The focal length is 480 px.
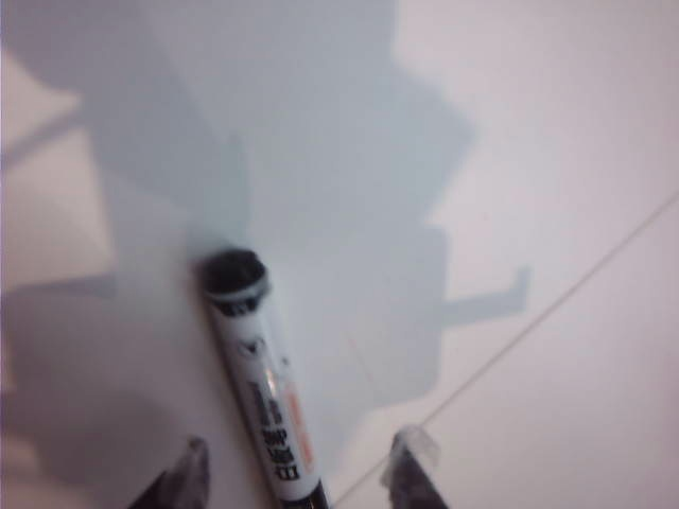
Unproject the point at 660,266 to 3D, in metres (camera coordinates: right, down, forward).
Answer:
(0.129, 0.006, 0.199)

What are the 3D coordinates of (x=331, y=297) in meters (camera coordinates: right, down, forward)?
(-0.004, 0.013, 0.144)

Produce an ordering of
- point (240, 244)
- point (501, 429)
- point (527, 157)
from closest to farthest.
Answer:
point (240, 244) < point (527, 157) < point (501, 429)

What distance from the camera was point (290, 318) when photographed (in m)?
0.142

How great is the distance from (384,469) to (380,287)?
79 millimetres

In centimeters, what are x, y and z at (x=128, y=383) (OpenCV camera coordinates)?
(-5.8, 3.5, 13.0)

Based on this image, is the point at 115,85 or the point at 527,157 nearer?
the point at 115,85

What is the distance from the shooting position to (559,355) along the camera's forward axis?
0.646ft

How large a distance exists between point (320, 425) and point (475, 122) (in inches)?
4.28

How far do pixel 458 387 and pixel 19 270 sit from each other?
0.473ft

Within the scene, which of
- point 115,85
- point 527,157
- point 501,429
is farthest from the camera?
point 501,429

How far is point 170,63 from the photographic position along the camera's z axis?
0.105 m

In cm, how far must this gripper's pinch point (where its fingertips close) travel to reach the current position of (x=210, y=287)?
4.5

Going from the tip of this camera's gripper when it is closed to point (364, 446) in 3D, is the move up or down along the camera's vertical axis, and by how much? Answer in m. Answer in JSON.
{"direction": "down", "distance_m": 0.033}

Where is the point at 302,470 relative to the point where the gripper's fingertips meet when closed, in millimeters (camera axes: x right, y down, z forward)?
(-5, 32, 59)

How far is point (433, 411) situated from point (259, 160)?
116mm

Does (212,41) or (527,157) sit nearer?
(212,41)

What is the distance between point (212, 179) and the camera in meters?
0.118

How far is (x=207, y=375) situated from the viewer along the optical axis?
0.139 m

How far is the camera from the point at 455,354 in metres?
0.174

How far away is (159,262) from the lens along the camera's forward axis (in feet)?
0.396

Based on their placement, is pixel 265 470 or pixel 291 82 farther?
pixel 265 470

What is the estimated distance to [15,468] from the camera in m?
0.127

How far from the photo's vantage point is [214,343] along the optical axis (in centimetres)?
13.5

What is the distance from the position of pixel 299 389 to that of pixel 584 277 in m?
0.115

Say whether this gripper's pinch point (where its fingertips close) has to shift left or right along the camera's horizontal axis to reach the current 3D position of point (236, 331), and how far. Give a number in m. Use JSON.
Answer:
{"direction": "left", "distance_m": 0.020}
